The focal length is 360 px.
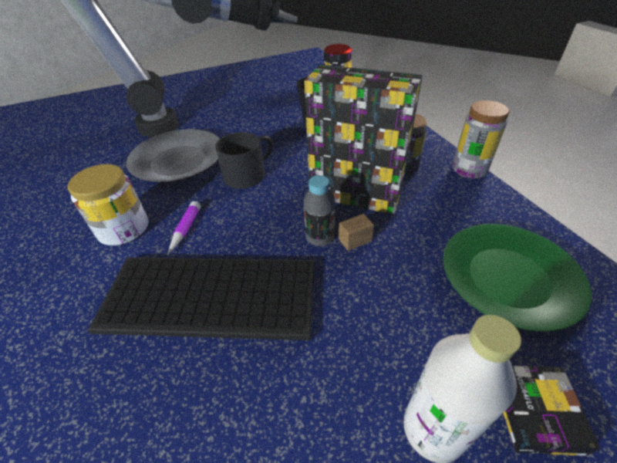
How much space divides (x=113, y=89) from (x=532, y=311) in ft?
3.945

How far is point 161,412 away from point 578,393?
1.579 feet

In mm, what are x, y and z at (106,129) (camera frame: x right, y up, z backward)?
(-513, 259, -902)

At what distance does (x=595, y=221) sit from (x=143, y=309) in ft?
6.793

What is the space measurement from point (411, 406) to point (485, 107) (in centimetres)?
52.4

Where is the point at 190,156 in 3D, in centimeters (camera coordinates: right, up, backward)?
(-26.1, 16.7, -79.1)

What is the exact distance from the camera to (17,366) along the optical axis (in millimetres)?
460

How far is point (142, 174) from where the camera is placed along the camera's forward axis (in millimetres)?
730

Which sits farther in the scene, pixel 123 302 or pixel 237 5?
pixel 237 5

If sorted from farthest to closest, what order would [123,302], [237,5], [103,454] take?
[237,5]
[123,302]
[103,454]

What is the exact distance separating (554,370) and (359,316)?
229 millimetres

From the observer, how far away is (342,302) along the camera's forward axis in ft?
1.675

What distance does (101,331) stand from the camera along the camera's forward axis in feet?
1.577

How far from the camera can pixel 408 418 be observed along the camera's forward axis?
1.221 feet

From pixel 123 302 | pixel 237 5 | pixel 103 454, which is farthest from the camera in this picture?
pixel 237 5

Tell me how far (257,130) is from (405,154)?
1.438ft

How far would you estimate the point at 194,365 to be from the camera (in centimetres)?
45.2

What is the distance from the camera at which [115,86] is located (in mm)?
1092

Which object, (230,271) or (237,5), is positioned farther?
(237,5)

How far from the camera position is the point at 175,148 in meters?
0.816

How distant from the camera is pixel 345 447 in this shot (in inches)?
15.00

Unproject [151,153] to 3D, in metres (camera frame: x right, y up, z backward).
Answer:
(-0.351, 0.173, -0.796)

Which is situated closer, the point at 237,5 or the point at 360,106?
the point at 360,106
